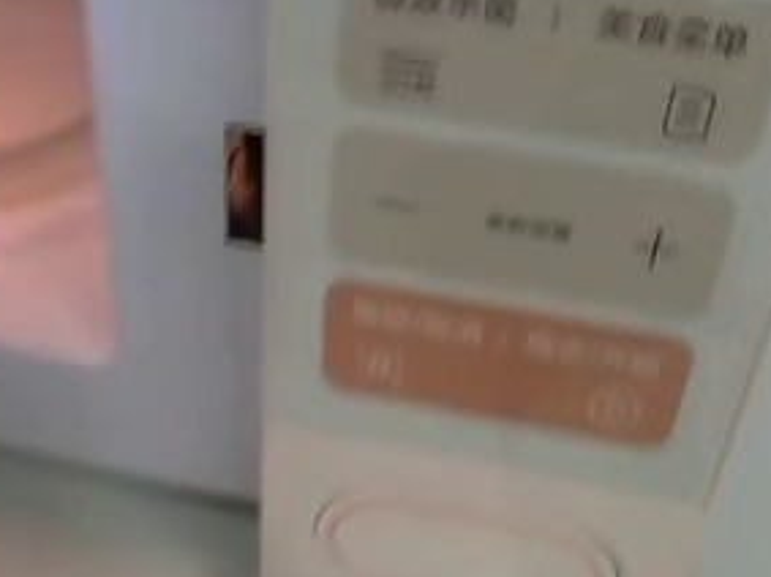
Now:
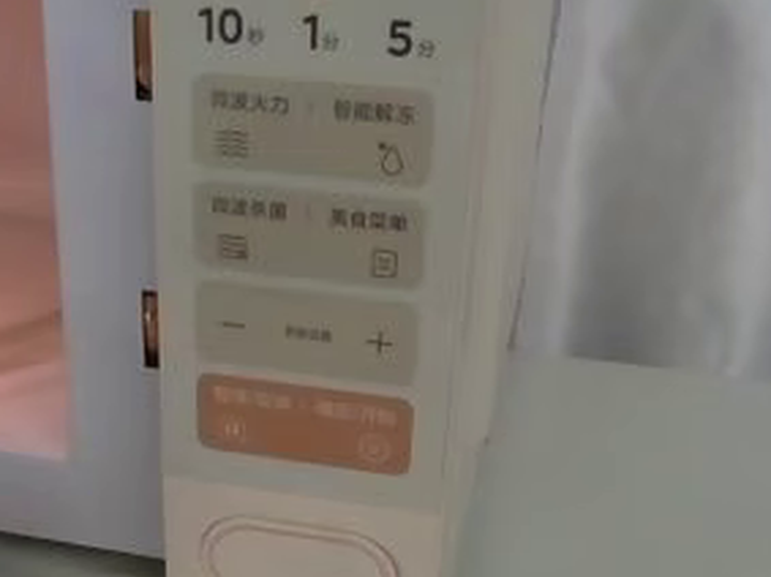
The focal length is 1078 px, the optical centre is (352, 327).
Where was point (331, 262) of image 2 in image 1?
[588, 107]
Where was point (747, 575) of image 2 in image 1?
out of view
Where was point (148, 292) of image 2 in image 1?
[247, 133]
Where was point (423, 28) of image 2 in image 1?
out of view
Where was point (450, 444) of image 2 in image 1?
[743, 408]
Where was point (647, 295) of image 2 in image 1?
out of view
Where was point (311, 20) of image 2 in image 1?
out of view
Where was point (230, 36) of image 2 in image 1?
out of view
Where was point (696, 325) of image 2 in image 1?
out of view
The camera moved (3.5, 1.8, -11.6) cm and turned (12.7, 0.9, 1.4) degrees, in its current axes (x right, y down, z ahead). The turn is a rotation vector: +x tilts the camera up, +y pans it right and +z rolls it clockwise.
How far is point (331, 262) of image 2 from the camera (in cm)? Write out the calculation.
Same point in image 1: (588, 107)
Lens distortion: small
Without the rotation = (588, 107) rotated by (-12.7, -0.9, -1.4) degrees = (563, 344)
Parallax in x = 563 - 331 = 232 px
Pixels from centre = 563 - 352 = 211 px
Depth = (focal length * move right - pixels from centre * move ahead) / parallax = (1078 * 3.5 - 211 * (-11.6)) / 232 = (3773 - (-2447.6)) / 232 = 6220.6 / 232 = 26.8 cm
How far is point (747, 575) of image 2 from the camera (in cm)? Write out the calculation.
Same point in image 1: out of view, so can't triangulate
Estimated depth ≈ 38.3 cm
